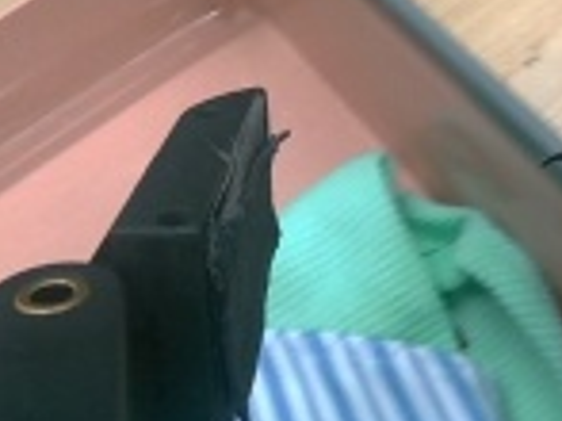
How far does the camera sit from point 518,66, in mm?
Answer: 293mm
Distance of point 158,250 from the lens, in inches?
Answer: 3.1in
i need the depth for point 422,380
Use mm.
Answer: 222mm
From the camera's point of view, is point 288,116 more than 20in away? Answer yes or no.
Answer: no
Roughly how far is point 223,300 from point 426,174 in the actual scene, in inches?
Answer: 7.5in
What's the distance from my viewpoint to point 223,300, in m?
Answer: 0.082m
